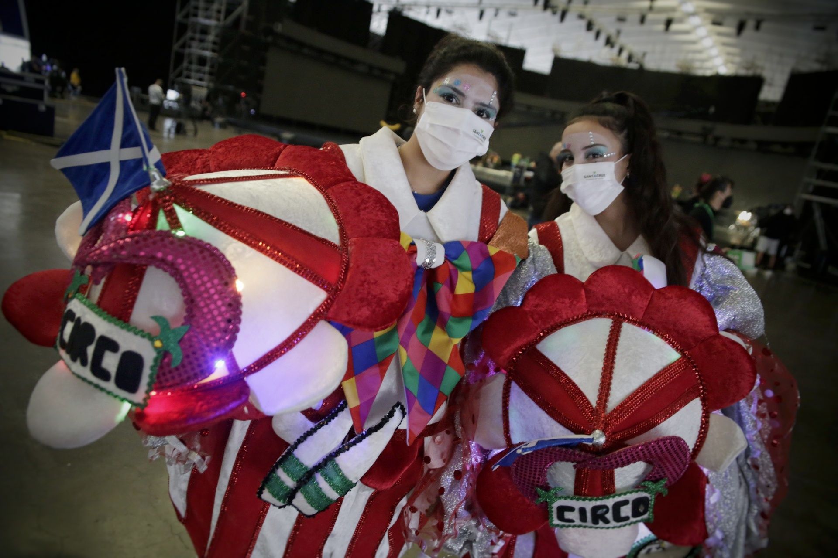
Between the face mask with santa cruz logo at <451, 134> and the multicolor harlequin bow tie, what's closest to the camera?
The multicolor harlequin bow tie.
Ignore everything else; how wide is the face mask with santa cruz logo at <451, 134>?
0.5 feet.
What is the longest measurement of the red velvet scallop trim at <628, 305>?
1.6 feet.
